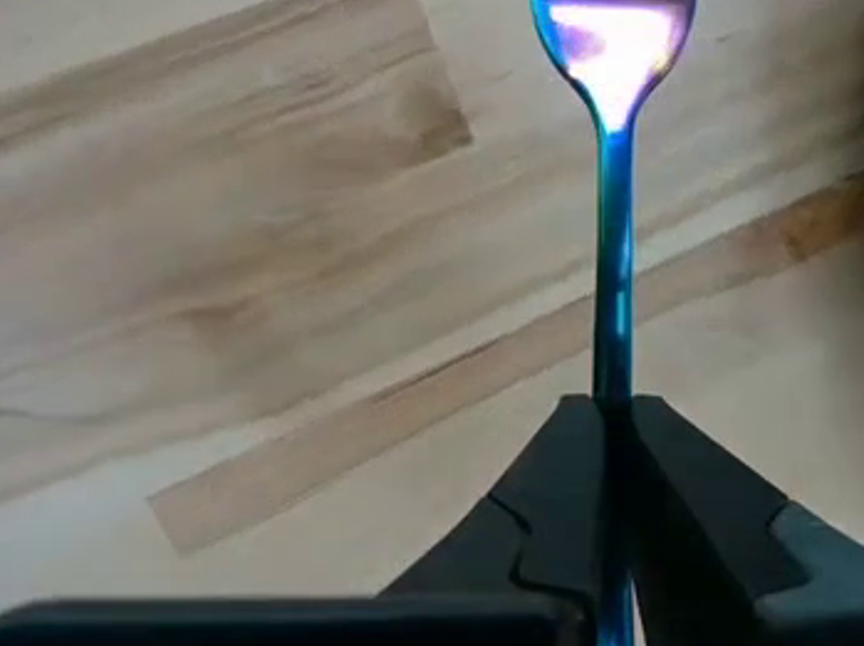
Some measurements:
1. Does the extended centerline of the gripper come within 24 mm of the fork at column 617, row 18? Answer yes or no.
no
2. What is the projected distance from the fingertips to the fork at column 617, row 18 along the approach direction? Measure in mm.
18 mm
